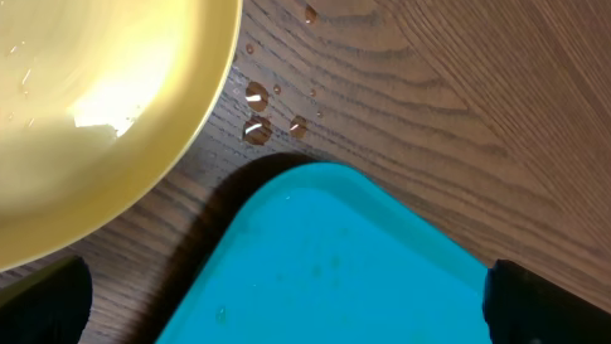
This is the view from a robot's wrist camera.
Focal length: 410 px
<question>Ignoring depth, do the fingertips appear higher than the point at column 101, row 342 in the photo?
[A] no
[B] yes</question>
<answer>[B] yes</answer>
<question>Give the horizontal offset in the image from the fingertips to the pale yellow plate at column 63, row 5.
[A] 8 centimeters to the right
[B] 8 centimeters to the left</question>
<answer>[B] 8 centimeters to the left</answer>
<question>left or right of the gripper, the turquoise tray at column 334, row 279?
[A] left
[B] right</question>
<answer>[B] right</answer>
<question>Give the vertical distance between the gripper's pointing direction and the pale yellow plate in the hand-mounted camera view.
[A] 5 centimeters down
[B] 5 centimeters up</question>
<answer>[B] 5 centimeters up</answer>
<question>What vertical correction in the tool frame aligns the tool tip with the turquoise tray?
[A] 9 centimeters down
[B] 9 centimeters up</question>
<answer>[A] 9 centimeters down</answer>
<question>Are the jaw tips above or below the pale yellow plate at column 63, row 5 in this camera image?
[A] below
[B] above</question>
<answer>[A] below</answer>
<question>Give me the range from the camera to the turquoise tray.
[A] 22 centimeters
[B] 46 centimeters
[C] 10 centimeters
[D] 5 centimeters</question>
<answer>[A] 22 centimeters</answer>
